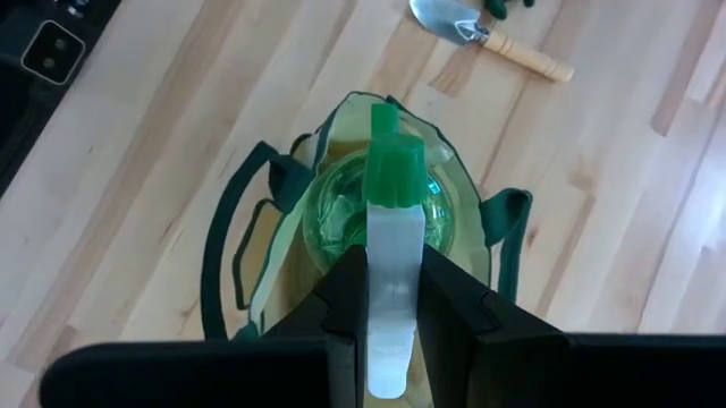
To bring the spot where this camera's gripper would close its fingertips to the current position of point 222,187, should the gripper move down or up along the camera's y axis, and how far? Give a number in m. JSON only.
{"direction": "up", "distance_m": 0.033}

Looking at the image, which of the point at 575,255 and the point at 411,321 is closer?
the point at 411,321

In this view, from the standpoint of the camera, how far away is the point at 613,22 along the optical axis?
15.13 inches

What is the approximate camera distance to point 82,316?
0.32 m

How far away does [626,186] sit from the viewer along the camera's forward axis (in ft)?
1.25

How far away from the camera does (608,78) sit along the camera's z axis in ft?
1.25

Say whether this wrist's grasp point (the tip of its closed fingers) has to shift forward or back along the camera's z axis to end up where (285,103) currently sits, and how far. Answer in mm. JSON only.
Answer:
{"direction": "forward", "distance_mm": 234}

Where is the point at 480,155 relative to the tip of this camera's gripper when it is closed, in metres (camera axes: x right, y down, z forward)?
(0.107, -0.065, 0.255)

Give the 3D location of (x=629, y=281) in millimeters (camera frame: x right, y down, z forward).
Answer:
(276, 81, 378)

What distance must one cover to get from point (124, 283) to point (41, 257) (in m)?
0.07

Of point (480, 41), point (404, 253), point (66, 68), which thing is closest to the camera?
point (404, 253)

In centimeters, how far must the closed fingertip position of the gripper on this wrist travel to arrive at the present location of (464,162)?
27.4

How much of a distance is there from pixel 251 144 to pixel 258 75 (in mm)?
65

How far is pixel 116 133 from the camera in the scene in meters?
0.33

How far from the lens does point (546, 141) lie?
37.3 cm

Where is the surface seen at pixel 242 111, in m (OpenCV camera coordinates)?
(-0.109, -0.084, 0.339)

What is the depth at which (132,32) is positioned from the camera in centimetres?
33.0

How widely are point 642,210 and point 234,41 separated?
0.44m

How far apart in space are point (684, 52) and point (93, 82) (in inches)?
23.24

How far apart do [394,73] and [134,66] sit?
0.24 meters

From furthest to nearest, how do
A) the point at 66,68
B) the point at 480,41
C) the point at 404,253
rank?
the point at 480,41
the point at 66,68
the point at 404,253

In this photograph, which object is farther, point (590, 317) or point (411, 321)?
point (590, 317)

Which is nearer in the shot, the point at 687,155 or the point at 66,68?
the point at 66,68

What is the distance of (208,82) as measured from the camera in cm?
33.6

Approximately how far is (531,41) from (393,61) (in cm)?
14.6

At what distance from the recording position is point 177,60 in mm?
334

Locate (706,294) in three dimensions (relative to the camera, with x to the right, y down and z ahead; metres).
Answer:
(0.364, 0.096, 0.387)
